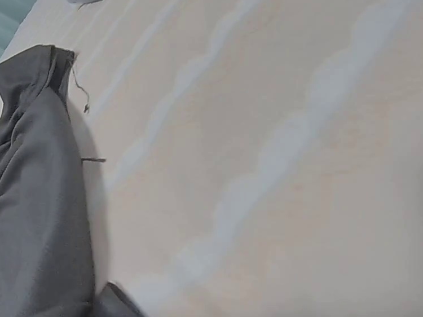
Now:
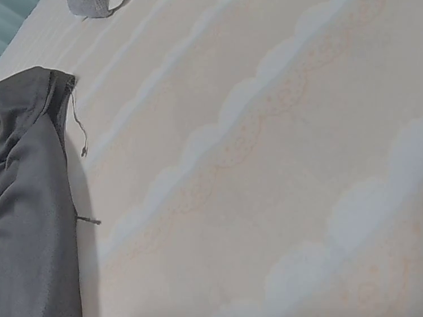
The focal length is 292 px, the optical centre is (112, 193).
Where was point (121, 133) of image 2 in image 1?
[120, 83]
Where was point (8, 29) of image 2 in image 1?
[2, 34]
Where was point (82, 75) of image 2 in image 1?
[81, 50]
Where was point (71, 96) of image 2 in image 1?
[72, 68]
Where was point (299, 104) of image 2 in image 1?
[272, 20]
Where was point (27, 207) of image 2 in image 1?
[33, 165]
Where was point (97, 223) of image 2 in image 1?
[102, 161]
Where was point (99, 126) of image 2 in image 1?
[100, 85]
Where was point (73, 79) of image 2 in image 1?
[73, 55]
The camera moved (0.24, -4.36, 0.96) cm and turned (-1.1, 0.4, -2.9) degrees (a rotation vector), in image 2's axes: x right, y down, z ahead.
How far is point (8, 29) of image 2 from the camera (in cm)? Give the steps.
Match in image 1: (2, 34)
Lens distortion: too large to triangulate
Depth ≈ 139.4 cm
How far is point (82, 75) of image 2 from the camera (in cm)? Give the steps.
Match in image 1: (81, 50)
Lens distortion: too large to triangulate
Depth ≈ 29.5 cm
